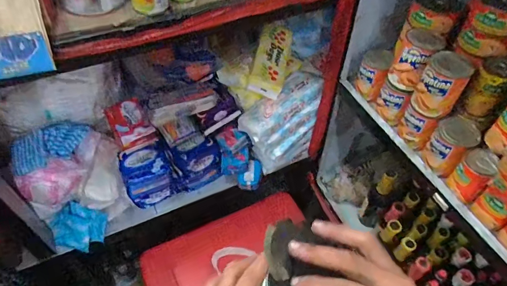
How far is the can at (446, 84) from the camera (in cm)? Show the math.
Opposite edges: (458, 53), (422, 114)
True size ≈ 11.7 cm
Size in pixels = √((458 − 422)² + (114 − 53)²) = 71 px
Focal length ≈ 350 px
Distance = focal length × true size ÷ size in pixels = 350 × 11.7 ÷ 71 = 57.7 cm
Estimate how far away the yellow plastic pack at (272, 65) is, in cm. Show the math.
Opposite edges: (281, 24), (262, 95)
True size ≈ 18.3 cm
Size in pixels = √((281 − 262)² + (95 − 24)²) = 73 px
Distance = focal length × true size ÷ size in pixels = 350 × 18.3 ÷ 73 = 87.7 cm
